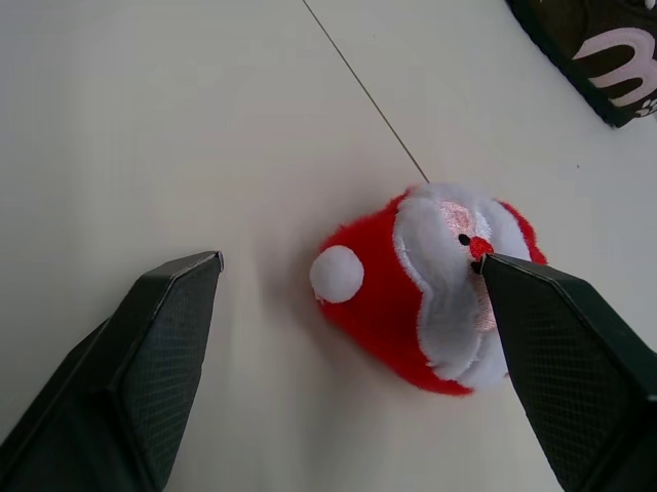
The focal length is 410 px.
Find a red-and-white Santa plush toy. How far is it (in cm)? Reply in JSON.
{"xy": [431, 293], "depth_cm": 11.2}
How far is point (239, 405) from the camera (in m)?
0.106
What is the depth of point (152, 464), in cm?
6.3
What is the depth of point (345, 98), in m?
0.195
